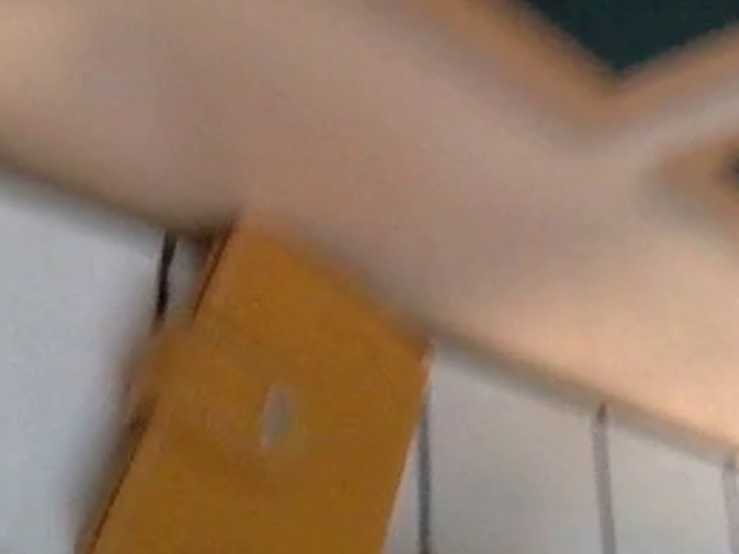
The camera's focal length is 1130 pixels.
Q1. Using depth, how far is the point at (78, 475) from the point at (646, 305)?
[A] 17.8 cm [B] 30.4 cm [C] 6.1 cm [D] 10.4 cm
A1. [A] 17.8 cm

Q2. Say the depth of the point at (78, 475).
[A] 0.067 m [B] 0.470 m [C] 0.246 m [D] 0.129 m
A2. [C] 0.246 m

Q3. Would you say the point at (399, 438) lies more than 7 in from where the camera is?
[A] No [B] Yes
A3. [B] Yes

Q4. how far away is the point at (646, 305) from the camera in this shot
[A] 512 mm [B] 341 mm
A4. [B] 341 mm

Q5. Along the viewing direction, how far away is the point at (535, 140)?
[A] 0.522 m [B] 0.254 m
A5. [B] 0.254 m

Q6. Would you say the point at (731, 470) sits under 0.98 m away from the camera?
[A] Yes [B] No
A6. [A] Yes

